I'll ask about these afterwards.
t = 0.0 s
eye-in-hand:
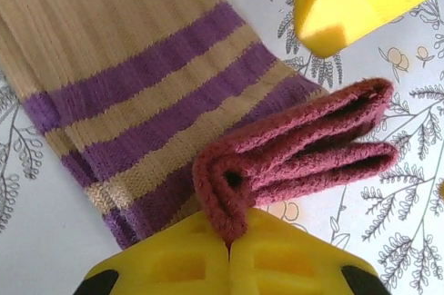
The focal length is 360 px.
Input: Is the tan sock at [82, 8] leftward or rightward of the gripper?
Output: Left
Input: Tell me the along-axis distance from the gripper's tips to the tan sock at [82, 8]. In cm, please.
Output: Approx. 5.4 centimeters
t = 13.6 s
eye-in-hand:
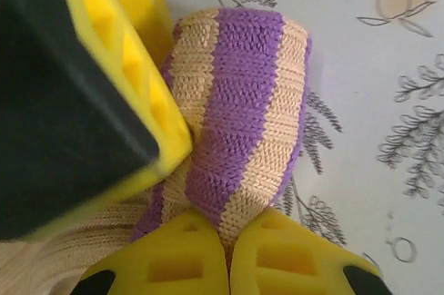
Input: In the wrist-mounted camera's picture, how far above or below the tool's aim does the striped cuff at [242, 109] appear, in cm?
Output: Up 3.5 centimeters
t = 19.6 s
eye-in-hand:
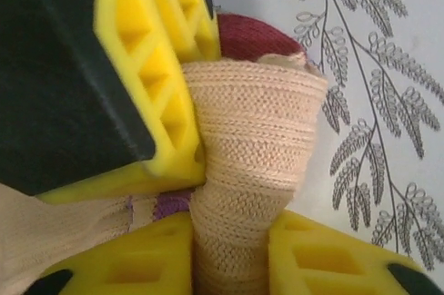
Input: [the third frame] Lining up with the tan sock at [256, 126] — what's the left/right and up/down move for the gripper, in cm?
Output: Right 0.5 centimeters, up 3.4 centimeters
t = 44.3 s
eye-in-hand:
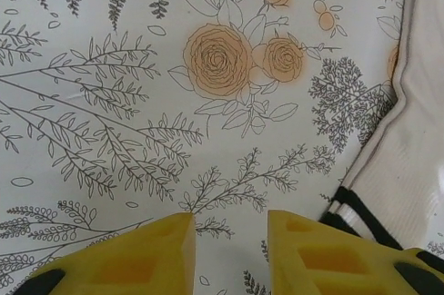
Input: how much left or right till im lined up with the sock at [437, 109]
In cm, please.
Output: Right 15.9 centimeters
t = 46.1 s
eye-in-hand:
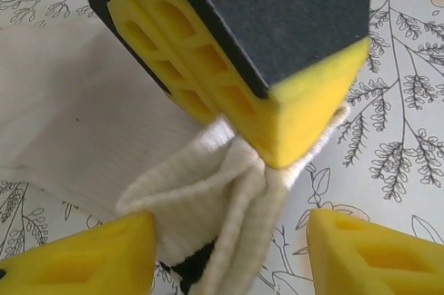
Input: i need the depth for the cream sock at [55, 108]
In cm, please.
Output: Approx. 17.7 centimeters
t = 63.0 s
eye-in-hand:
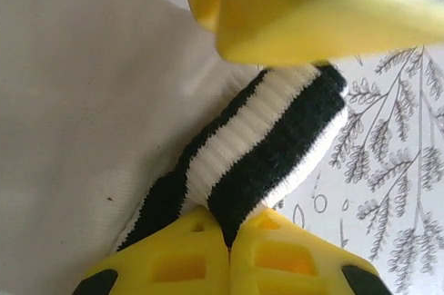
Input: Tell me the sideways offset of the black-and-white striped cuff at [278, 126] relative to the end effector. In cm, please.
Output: Right 1.1 centimeters
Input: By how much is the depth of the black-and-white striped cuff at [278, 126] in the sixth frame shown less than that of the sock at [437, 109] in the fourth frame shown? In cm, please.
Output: 18.2 centimeters
